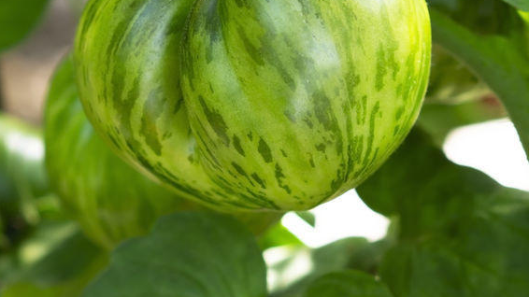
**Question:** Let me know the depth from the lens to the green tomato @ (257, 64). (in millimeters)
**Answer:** Depth: 327 millimeters.

